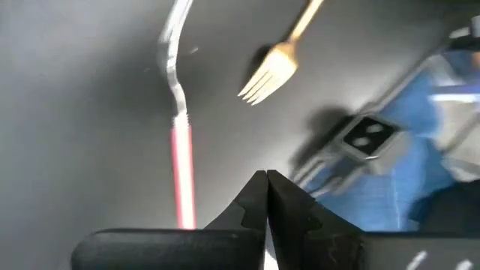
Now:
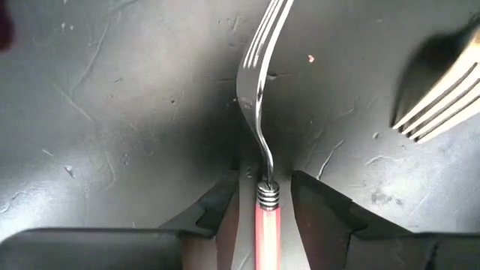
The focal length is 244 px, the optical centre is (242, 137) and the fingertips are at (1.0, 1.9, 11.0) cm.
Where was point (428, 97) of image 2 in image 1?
[252, 80]
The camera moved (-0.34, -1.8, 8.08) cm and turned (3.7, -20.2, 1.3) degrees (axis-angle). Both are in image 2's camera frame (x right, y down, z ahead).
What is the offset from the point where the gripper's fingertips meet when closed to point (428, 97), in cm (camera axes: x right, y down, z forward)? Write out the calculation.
In image 1: (252, 80)
Lens distortion: small
Without the rotation = (252, 80) rotated by (-3.7, 20.2, -1.3) degrees = (341, 91)
Disparity in x = 341 − 428 = -87 px
Pixels from centre = 341 − 242 = 99 px
Depth = (focal length × move right − pixels from centre × move ahead) / disparity = (244 × (-0.34) − 99 × 8.08) / (-87) = (-82.96 − 799.92) / (-87) = -882.88 / (-87) = 10.1 cm
Right of the camera = (x − centre x) × depth / focal length = (428 − 242) × 10.1 / 244 = 7.7 cm
Down from the camera = (y − centre y) × depth / focal length = (97 − 137) × 10.1 / 244 = -1.7 cm
Offset = (right, down, depth) − fingertips = (7.7, -1.7, 10.1) − (1.0, 1.9, 11.0) = (6.7, -3.6, -0.9) cm
If I closed now, would that point be between the fingertips? no
